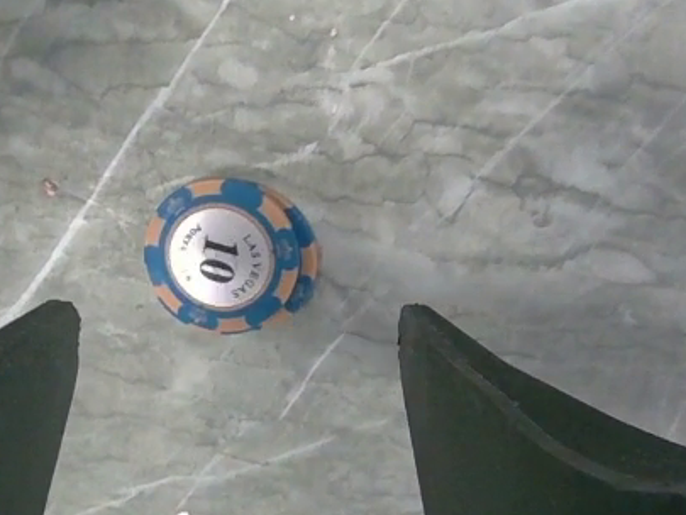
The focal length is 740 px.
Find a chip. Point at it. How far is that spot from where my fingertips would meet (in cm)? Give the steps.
Where the fingertips would meet: pixel (233, 316), depth ≈ 14.9 cm
Chip: pixel (221, 239), depth ≈ 18.5 cm
Forward = object depth − fingertip depth = 18.5 − 14.9 = 3.6 cm
Right of the fingertips ≈ -0.5 cm
Down from the fingertips ≈ -1.5 cm
Total distance = √(forward² + right² + down²) = √(3.6² + (-0.5)² + (-1.5)²) = 3.9 cm
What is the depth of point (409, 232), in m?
0.184
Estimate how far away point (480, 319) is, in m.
0.186
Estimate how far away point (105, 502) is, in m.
0.223
